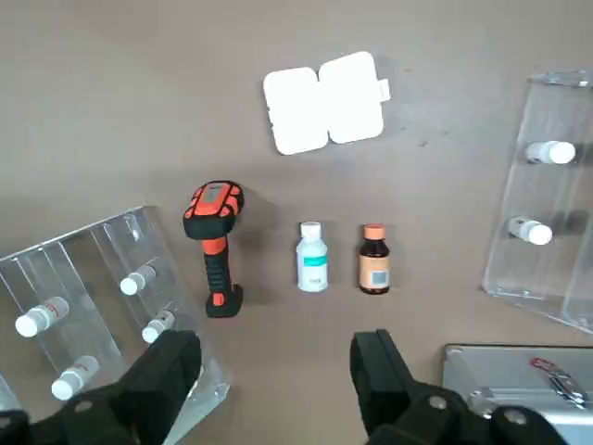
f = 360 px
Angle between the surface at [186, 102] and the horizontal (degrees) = 0 degrees
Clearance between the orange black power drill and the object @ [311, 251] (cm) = 8.2 centimeters
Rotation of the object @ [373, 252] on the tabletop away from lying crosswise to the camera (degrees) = 88 degrees
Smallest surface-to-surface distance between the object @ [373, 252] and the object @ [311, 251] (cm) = 4.8 centimeters
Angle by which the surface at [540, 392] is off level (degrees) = 89 degrees
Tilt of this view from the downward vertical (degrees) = 14 degrees
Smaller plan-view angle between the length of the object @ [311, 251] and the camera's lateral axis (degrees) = 89 degrees
